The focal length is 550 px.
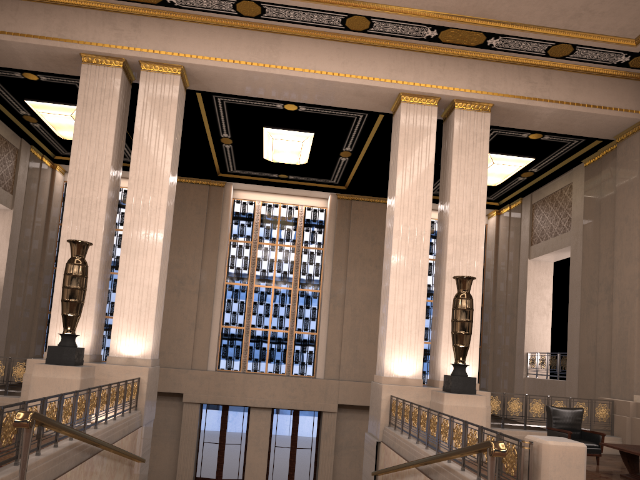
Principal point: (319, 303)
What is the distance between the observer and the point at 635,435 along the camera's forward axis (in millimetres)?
9801

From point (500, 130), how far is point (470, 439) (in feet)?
27.3

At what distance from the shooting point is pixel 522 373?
15.0 meters

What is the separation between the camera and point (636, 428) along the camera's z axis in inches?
385

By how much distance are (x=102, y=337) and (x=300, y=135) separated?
635 centimetres

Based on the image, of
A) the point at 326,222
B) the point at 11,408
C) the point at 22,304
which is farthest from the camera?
the point at 326,222

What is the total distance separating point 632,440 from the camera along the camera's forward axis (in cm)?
987

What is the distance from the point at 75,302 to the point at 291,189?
32.1 ft

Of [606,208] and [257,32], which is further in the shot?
[606,208]

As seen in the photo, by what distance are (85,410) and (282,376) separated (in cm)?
969

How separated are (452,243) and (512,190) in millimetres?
6841

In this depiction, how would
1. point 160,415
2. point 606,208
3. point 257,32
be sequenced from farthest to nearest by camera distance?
point 160,415 > point 606,208 > point 257,32

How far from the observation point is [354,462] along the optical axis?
16.6 metres

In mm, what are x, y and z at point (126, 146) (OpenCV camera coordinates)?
(-5147, -4168, 14651)

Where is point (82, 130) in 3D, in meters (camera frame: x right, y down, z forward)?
(-4.15, -3.02, 9.64)

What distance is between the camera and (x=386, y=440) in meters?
9.11

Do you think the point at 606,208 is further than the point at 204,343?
No

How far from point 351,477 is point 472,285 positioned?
8.68 metres

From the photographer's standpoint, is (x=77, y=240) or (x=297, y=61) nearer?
(x=77, y=240)

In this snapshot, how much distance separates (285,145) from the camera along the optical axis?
13.2m

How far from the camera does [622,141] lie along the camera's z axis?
11.2 meters

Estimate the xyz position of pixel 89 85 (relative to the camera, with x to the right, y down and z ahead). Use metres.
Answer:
(-4.08, -3.85, 9.73)

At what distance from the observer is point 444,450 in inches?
321
